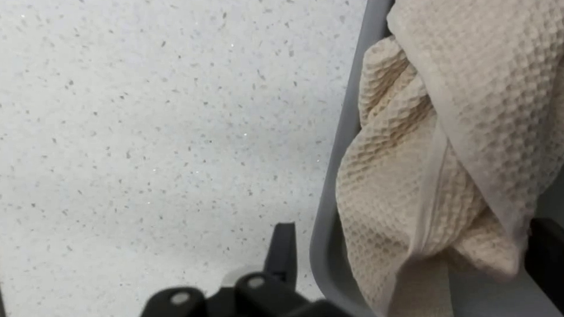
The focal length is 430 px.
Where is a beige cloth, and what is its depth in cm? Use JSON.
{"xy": [492, 89], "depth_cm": 16.5}
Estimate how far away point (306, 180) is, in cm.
27.2
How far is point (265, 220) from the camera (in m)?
0.285
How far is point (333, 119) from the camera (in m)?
0.255
